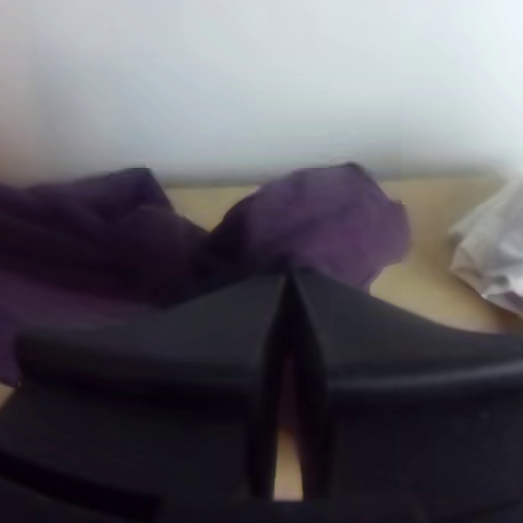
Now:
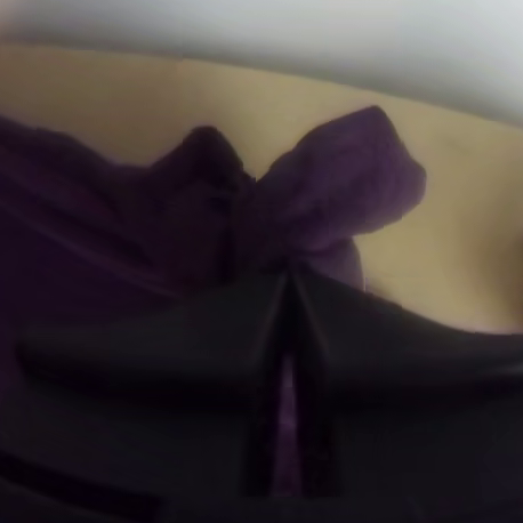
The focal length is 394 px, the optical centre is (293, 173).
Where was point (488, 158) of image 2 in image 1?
[417, 201]
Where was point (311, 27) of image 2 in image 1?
[300, 150]
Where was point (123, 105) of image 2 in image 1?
[195, 221]
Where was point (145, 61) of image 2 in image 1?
[200, 192]
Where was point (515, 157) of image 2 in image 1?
[435, 196]
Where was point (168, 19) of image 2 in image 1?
[203, 161]
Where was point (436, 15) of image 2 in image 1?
[375, 123]
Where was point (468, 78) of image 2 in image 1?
[408, 155]
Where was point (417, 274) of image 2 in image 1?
[384, 271]
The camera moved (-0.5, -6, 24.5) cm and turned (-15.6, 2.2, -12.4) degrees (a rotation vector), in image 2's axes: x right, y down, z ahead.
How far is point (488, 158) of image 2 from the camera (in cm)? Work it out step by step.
Match in image 1: (417, 201)
Lens distortion: too large to triangulate
Estimated depth ≈ 31.2 cm
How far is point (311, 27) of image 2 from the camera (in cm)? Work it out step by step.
Match in image 1: (300, 150)
Lens distortion: too large to triangulate
Estimated depth ≈ 45.4 cm
